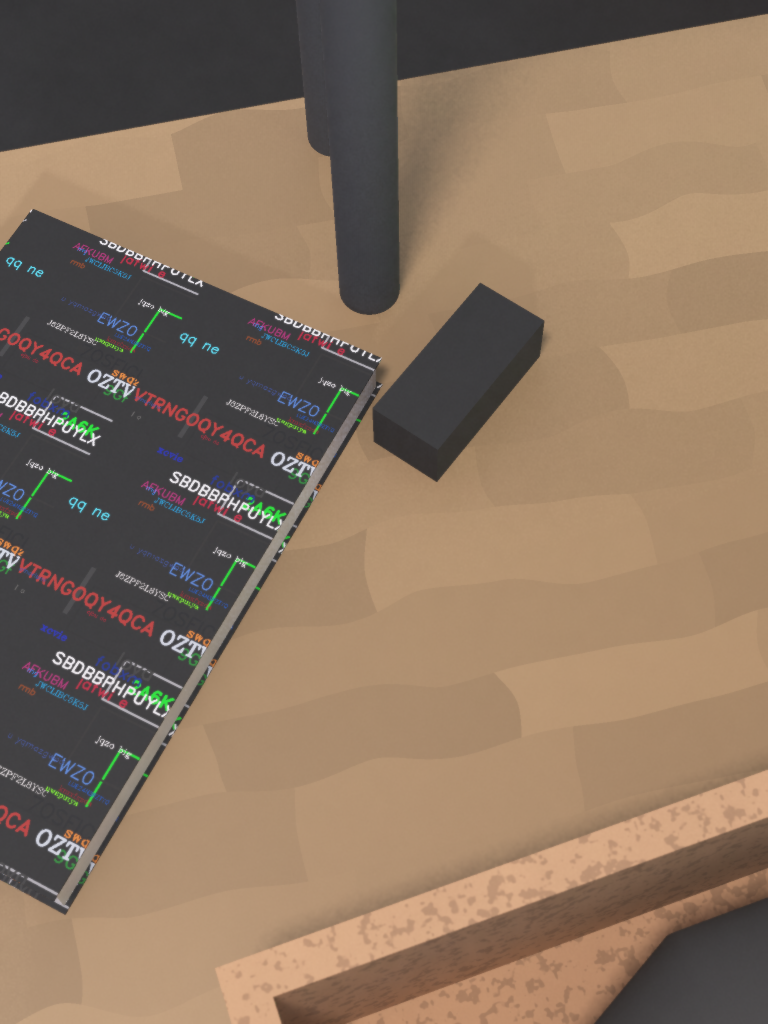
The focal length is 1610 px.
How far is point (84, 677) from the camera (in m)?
0.496
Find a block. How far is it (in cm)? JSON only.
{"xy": [457, 381], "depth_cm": 53.7}
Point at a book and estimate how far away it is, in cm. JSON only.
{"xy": [135, 517], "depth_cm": 52.1}
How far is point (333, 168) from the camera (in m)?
0.513
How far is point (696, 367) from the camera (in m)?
0.564
